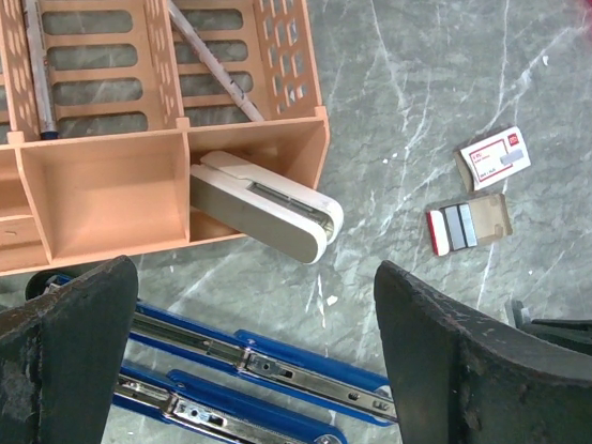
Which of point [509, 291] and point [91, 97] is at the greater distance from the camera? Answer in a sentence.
Of point [509, 291] and point [91, 97], the camera is farther from point [509, 291].

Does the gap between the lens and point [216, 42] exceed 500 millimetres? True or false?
false

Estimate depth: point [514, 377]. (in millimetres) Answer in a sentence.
The camera sees point [514, 377] at a depth of 66 millimetres.

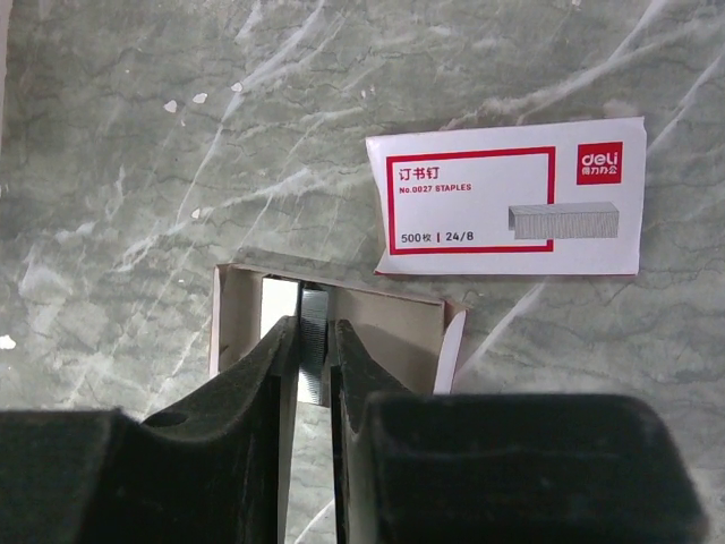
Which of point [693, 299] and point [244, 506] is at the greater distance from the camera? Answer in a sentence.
Of point [693, 299] and point [244, 506], the camera is farther from point [693, 299].

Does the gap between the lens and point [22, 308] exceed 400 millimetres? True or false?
false

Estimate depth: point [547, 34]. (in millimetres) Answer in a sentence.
The camera sees point [547, 34] at a depth of 130 millimetres.

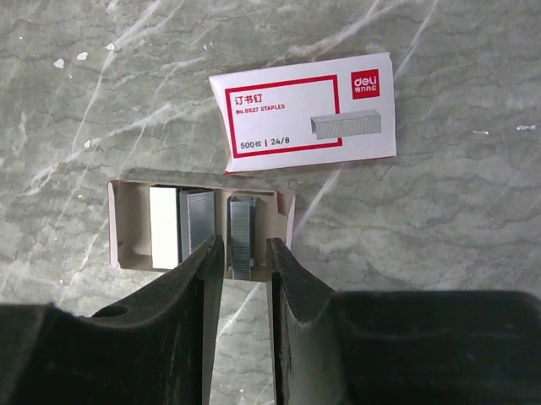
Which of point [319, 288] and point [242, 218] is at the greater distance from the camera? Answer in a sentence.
Of point [319, 288] and point [242, 218], the camera is farther from point [242, 218].

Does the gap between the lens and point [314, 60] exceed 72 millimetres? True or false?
true

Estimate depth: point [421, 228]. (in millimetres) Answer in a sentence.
The camera sees point [421, 228] at a depth of 159 millimetres.

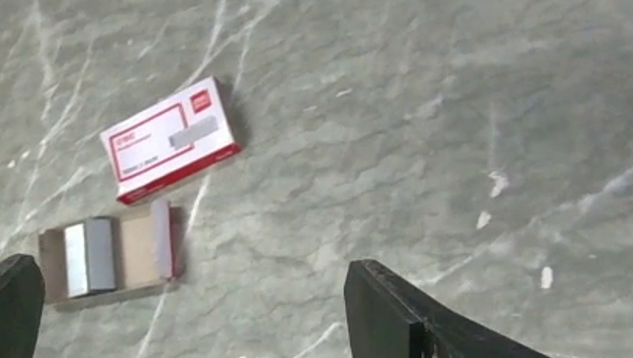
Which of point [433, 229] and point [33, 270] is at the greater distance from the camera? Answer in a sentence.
Of point [433, 229] and point [33, 270], the camera is farther from point [433, 229].

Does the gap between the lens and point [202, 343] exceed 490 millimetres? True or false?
false

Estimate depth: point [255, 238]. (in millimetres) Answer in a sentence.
The camera sees point [255, 238] at a depth of 309 millimetres.

